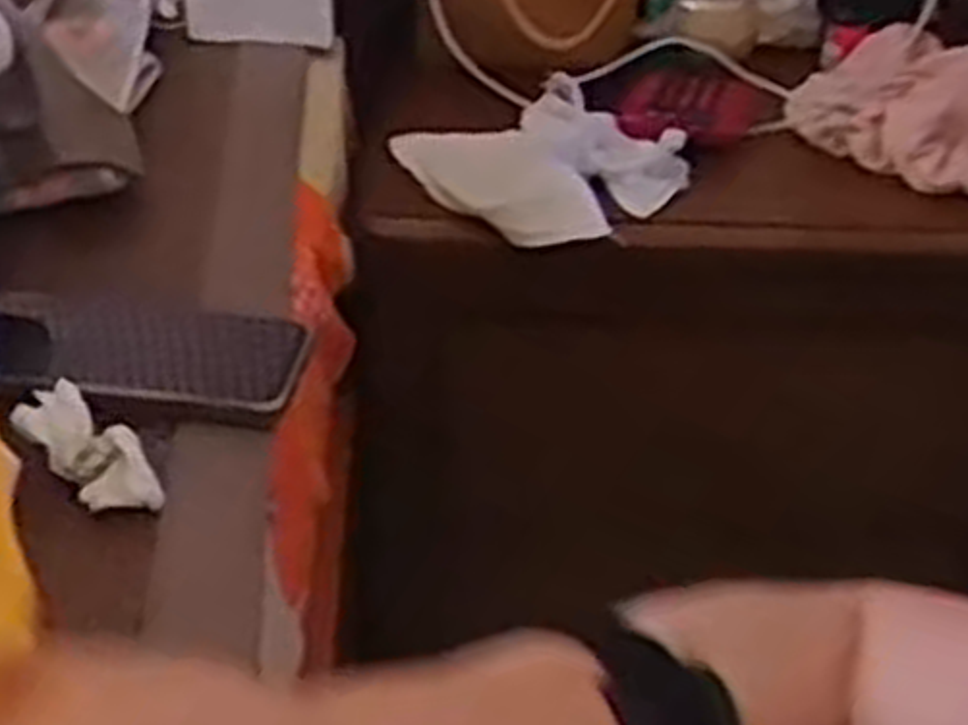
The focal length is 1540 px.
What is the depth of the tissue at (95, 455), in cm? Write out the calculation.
Opposite edges: (38, 389), (151, 512)
True size ≈ 6.9 cm
Size in the image = √((151 - 38)² + (512 - 389)²) = 167 px
Depth = focal length × true size / size in the image = 1540 × 6.9 / 167 = 63.6 cm
